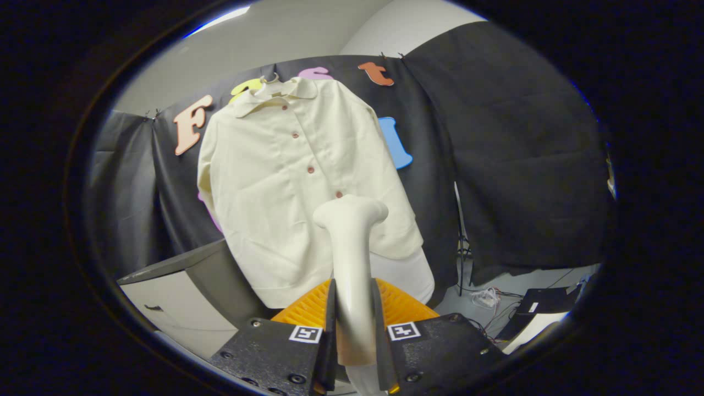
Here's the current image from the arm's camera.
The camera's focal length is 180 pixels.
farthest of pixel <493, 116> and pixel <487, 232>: pixel <487, 232>
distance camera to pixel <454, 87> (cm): 70.7
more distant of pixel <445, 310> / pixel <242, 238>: pixel <445, 310>
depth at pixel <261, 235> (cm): 31.1
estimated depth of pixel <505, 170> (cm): 68.1
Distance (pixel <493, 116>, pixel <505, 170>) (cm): 33.5
